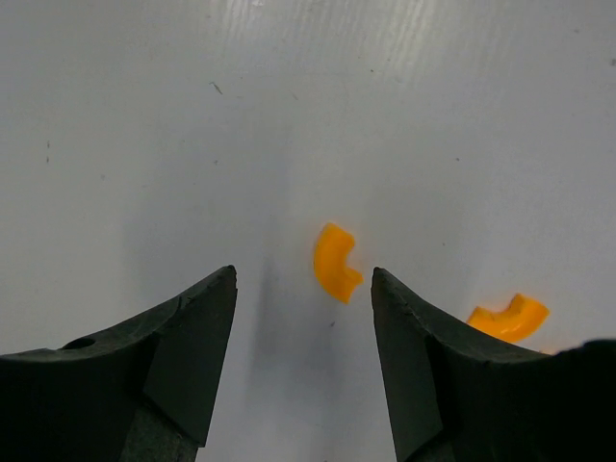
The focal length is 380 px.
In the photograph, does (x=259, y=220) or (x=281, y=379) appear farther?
(x=281, y=379)

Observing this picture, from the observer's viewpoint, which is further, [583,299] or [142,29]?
[583,299]

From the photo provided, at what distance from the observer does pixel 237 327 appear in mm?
215

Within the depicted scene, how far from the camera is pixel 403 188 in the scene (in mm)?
186

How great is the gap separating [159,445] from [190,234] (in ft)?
0.418

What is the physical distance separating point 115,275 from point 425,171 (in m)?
0.173

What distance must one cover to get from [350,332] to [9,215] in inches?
7.61

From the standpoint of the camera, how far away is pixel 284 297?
0.208m

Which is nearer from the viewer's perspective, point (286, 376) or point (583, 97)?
point (583, 97)

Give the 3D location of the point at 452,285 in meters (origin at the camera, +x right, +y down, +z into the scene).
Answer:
(0.074, 0.030, 0.203)

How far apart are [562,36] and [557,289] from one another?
0.126 metres

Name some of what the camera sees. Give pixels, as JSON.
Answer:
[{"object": "orange half-ring", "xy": [335, 262]}]

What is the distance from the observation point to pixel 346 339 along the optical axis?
0.216 m

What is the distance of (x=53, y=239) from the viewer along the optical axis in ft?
0.655

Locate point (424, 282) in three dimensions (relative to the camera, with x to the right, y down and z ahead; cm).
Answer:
(5.9, 2.9, 20.3)

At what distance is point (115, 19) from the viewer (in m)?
0.165

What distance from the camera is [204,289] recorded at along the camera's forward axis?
0.114 m

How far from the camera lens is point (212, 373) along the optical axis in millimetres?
118
